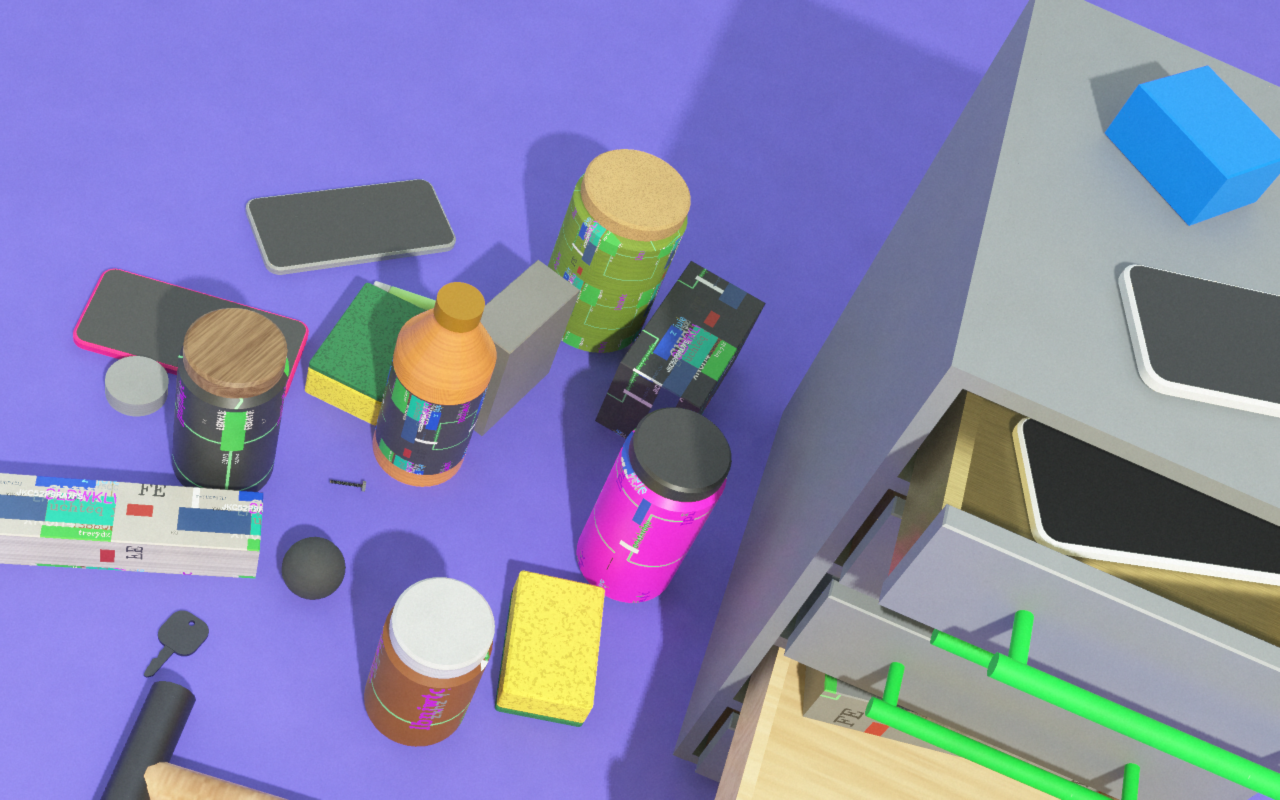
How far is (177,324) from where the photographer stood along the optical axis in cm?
106.2

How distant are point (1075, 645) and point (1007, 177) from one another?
0.765 ft

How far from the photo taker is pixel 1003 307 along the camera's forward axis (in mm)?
691

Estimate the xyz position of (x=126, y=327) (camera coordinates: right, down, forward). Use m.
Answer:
(-0.353, -0.050, 1.049)

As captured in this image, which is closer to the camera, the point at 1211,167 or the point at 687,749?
the point at 1211,167

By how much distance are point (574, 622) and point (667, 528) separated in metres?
0.091

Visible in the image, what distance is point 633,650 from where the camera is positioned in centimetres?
101.9

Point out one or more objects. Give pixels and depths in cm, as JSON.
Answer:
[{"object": "key", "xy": [178, 638], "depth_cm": 93.3}, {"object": "box", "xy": [524, 337], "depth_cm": 102.3}]

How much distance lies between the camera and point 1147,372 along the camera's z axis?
683mm

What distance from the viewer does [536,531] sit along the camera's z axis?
105.3 centimetres

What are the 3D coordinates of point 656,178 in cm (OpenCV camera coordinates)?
(1.2, -15.7, 108.3)

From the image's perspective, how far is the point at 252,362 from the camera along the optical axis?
0.911 meters

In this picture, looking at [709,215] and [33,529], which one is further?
[709,215]

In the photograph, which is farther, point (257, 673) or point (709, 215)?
point (709, 215)

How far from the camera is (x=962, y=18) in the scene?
1.556m

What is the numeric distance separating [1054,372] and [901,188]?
72.2 cm

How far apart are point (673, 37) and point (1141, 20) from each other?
1.858 ft

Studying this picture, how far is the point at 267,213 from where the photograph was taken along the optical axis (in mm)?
1143
